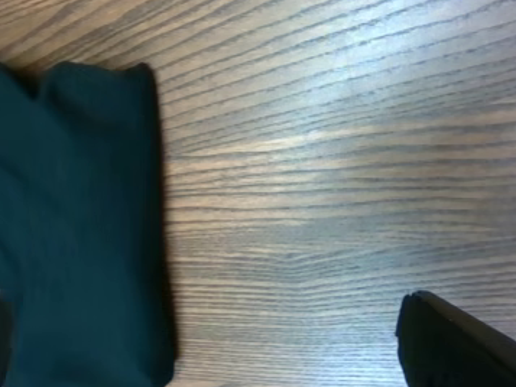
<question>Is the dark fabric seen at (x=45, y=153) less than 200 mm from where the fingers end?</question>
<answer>Nope</answer>
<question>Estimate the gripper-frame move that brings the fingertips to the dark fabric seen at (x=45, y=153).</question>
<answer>Left: 106 mm, down: 64 mm, forward: 207 mm</answer>
